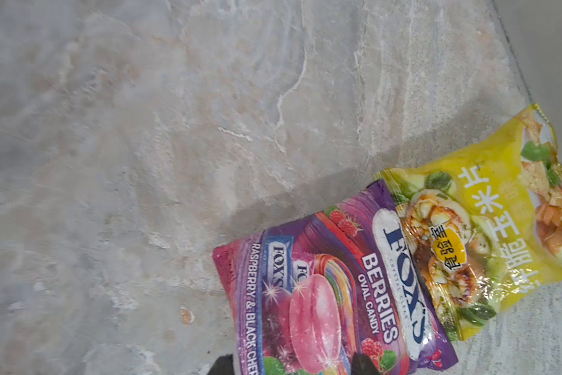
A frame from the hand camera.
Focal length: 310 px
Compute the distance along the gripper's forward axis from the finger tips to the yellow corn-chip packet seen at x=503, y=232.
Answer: 11.3 cm
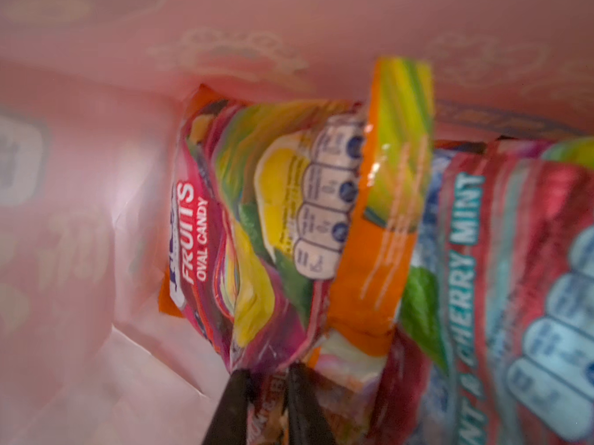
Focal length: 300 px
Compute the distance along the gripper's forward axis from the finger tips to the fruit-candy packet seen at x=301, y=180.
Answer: 1.2 cm
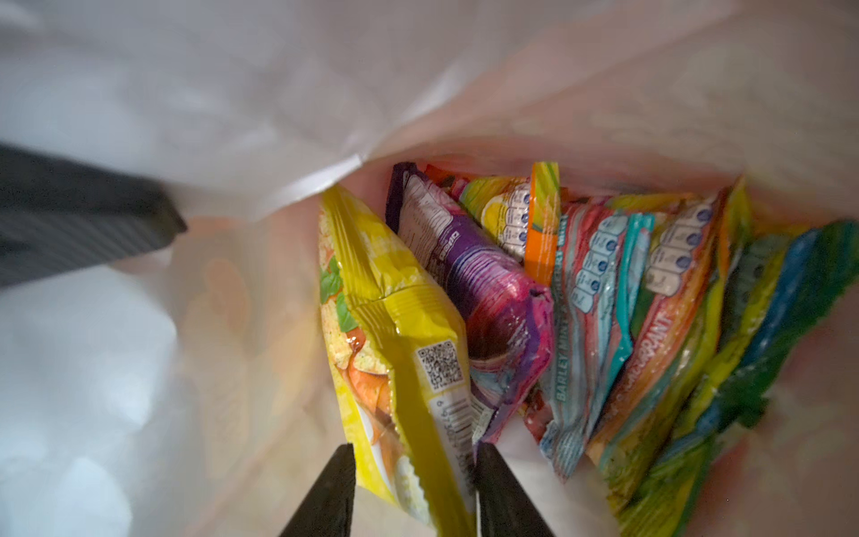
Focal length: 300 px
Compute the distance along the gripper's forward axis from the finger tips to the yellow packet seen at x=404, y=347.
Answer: 1.4 cm
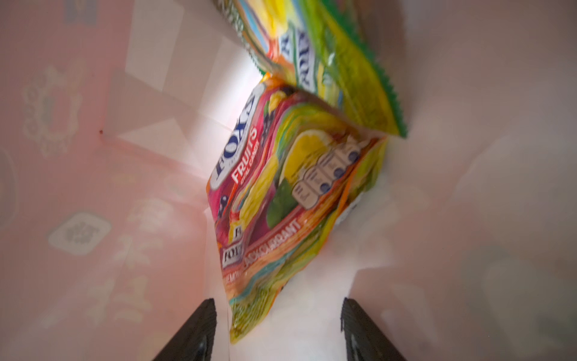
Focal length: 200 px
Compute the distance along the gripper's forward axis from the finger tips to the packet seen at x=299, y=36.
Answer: 5.0 cm
